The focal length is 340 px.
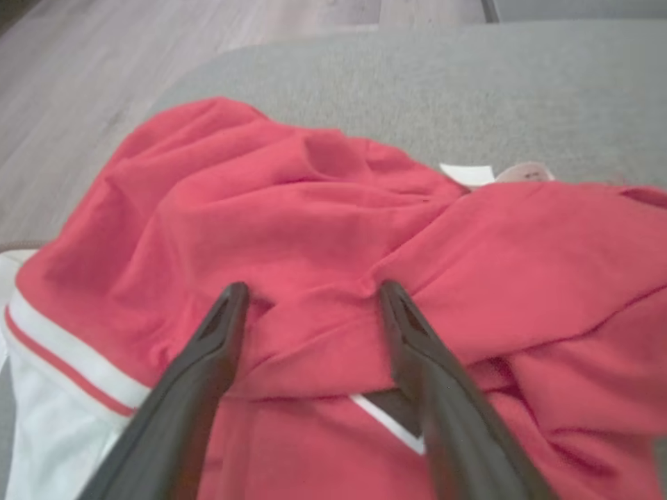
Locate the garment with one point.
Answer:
(312, 237)

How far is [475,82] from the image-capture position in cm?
20.4

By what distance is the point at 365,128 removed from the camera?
0.629ft

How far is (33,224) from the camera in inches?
25.85

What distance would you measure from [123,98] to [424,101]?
942 mm

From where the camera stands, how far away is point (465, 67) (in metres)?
0.214

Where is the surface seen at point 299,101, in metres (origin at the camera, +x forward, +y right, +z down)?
(0.214, -0.022, -0.092)

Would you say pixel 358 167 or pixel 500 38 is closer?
pixel 358 167

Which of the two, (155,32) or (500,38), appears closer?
(500,38)

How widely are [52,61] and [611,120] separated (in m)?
1.406

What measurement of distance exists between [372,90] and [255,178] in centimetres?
11.3

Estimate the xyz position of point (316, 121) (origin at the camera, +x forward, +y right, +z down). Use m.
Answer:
(0.200, -0.010, -0.075)

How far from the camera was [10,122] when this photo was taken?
0.851 meters

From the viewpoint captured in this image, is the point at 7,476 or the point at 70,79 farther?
the point at 70,79

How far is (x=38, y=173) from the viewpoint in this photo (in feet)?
2.453

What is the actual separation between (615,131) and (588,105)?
23mm

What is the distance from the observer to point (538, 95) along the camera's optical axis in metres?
0.193

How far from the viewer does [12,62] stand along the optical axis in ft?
3.350
